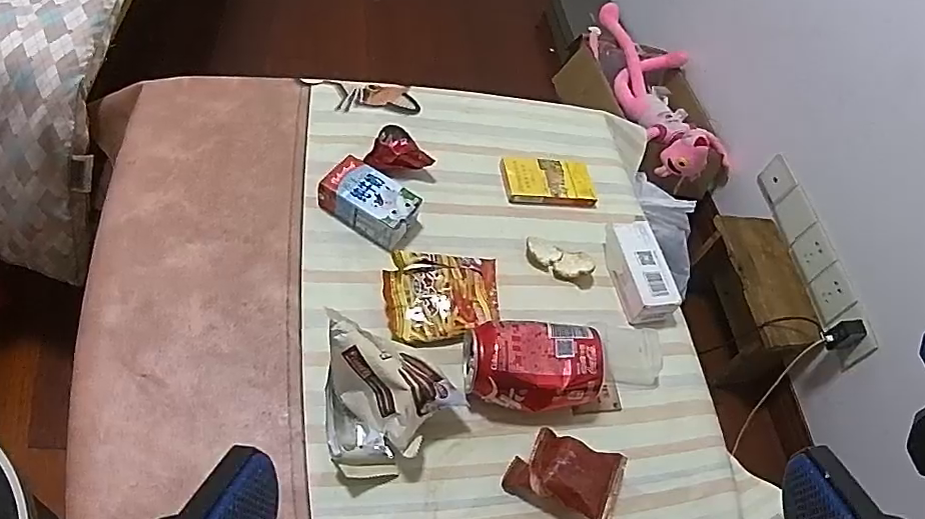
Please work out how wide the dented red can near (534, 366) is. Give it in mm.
The dented red can near (534, 366): about 71 mm.
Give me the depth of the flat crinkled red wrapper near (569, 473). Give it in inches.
It's roughly 17.1 in from the lens.
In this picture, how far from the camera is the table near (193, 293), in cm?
Approximately 44.2 cm.
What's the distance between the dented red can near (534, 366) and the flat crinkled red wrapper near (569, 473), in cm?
It's about 8.5 cm.
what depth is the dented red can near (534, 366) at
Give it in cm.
Estimated at 45.6 cm.
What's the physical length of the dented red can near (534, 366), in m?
That's around 0.110 m.
